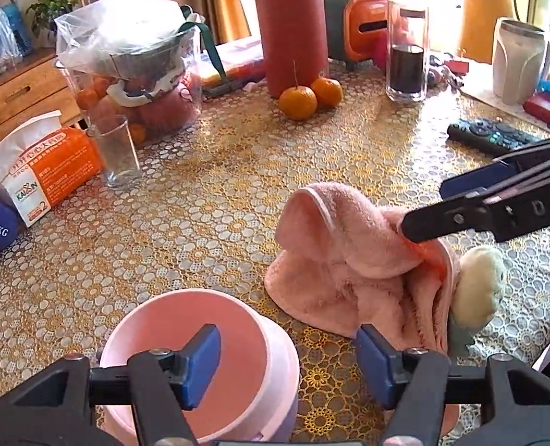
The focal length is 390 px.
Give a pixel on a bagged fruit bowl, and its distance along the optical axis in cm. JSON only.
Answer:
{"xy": [137, 64], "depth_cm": 45.7}

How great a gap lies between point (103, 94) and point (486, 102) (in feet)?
1.92

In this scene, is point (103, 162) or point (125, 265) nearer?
point (125, 265)

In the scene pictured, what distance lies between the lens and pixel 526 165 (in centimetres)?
21.3

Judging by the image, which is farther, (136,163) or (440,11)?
(440,11)

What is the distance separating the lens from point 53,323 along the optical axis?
306 millimetres

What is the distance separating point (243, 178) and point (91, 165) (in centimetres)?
20.8

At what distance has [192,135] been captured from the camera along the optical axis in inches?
20.95

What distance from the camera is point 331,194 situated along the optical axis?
0.26 metres

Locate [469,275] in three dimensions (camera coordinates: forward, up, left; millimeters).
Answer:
(219, -31, -120)

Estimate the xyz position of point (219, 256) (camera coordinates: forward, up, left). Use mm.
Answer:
(349, -30, 50)

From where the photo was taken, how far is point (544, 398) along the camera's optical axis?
0.07 m

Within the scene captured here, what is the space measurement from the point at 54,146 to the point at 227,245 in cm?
26.3

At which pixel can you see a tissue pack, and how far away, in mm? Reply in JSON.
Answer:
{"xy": [43, 174], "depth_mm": 409}

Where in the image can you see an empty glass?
[119,153]

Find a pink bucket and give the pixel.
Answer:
(241, 351)

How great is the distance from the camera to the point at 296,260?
0.30m

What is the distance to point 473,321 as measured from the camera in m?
0.21

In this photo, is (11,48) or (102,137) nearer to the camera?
(102,137)

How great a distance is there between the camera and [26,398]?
6.6 centimetres

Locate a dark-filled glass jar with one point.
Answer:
(405, 49)

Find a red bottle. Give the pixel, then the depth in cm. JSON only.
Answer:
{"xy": [291, 12], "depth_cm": 49.1}
